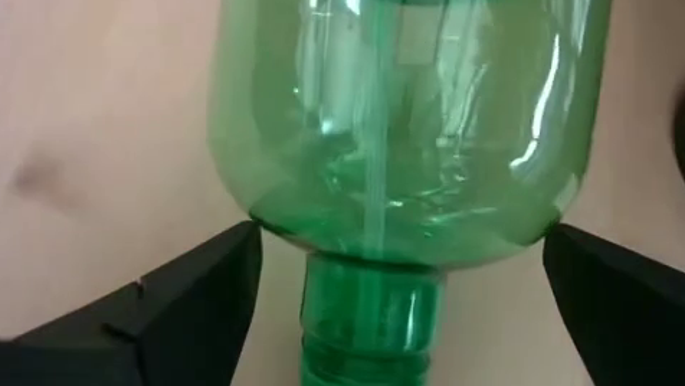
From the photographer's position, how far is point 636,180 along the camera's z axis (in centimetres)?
17.7

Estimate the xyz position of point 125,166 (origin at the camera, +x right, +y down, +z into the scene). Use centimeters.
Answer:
(-6.1, -0.8, 13.4)

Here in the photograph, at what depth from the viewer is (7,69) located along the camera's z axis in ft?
0.432

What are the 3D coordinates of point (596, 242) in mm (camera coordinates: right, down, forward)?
(51, 10, 92)

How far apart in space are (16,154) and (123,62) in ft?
0.124

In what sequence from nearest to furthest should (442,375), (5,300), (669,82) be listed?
(5,300), (442,375), (669,82)

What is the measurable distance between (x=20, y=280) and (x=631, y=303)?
138mm

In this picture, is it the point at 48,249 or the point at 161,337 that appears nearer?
the point at 161,337

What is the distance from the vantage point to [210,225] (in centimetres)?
13.6

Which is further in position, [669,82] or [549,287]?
[669,82]

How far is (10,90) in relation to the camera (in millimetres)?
131

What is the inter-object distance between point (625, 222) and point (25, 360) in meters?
0.186

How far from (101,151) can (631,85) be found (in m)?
0.197

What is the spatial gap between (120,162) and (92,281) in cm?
3.3

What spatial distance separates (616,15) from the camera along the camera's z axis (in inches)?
7.53

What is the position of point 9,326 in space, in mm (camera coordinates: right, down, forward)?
(-82, 33, 121)

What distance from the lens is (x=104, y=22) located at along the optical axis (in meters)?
0.140

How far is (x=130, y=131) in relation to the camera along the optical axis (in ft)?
0.447

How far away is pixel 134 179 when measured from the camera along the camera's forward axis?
0.440ft

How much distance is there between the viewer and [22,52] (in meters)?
0.133

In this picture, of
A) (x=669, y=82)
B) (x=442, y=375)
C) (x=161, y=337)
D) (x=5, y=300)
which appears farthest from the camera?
(x=669, y=82)

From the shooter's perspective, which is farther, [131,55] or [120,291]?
[131,55]

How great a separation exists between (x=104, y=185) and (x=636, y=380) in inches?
5.18
